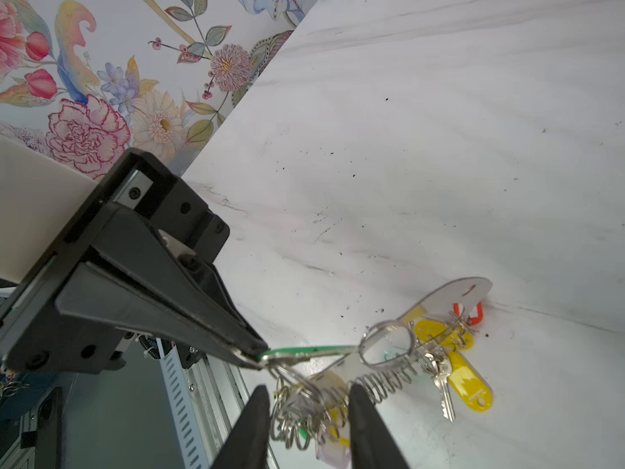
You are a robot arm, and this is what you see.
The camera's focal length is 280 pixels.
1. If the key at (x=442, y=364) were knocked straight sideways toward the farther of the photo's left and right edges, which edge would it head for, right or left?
left
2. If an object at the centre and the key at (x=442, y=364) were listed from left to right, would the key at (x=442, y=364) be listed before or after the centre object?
after
